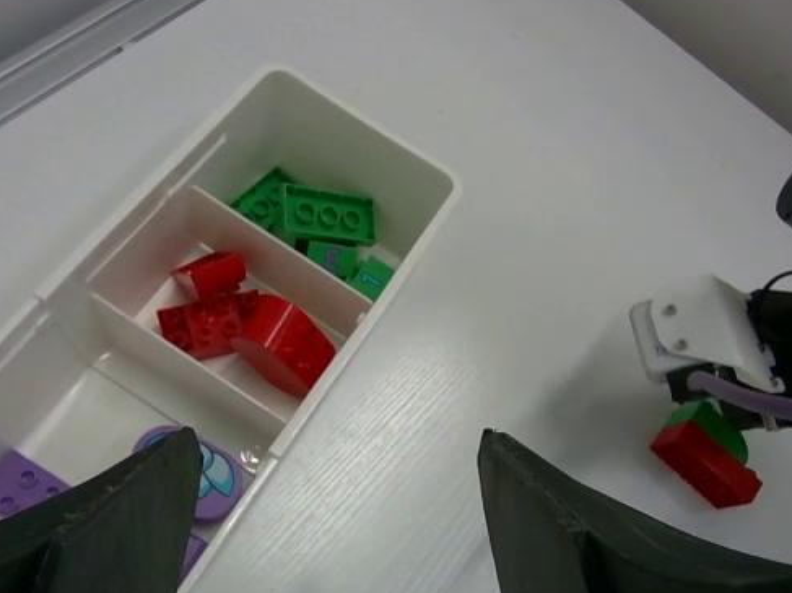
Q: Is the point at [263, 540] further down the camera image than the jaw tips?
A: Yes.
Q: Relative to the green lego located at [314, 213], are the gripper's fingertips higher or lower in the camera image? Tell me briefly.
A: The gripper's fingertips are lower in the camera image.
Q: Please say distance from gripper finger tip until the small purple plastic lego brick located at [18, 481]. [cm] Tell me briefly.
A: My estimate: 26.4 centimetres.
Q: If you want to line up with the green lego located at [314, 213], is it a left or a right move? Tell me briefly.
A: From what I can see, left.
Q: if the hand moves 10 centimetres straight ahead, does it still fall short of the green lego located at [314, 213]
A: yes
